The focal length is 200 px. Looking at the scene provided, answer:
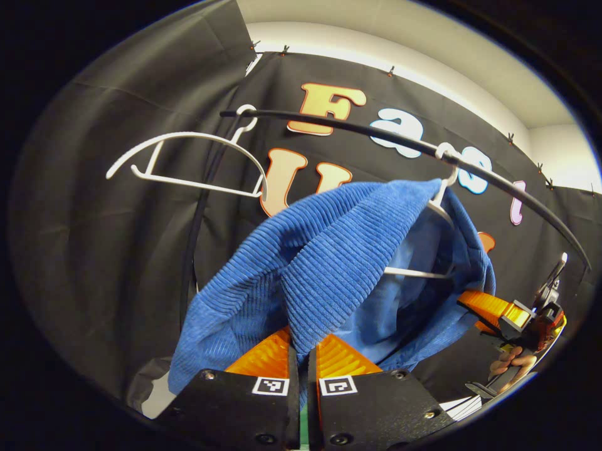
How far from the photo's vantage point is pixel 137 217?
49.2 cm

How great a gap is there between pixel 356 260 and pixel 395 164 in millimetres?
671

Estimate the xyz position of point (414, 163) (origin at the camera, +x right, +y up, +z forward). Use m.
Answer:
(0.424, 0.269, 0.632)

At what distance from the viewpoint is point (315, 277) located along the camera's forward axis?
0.115 metres

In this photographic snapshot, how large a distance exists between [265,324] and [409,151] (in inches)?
30.22

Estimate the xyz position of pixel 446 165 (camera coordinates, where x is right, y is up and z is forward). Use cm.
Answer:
(57.8, 27.6, 61.0)

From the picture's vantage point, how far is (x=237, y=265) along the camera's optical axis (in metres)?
0.132

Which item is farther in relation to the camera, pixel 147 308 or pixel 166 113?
pixel 147 308

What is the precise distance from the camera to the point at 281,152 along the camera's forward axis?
69.7 cm

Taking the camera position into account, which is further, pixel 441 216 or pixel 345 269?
pixel 441 216

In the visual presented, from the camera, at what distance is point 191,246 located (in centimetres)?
34.9

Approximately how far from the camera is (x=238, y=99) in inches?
27.82

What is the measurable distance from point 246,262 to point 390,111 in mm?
845

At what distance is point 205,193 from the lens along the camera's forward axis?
0.328 m

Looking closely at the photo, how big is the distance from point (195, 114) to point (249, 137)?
0.255 m

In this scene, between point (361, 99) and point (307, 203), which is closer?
point (307, 203)

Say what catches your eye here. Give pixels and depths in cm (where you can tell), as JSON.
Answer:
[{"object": "blue ribbed corduroy garment", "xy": [319, 257], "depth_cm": 12.0}, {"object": "white plastic hanger", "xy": [438, 207]}, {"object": "bare hanger", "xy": [187, 160]}, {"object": "black rail", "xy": [406, 141], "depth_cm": 21.0}]

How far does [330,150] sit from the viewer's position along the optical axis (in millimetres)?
671
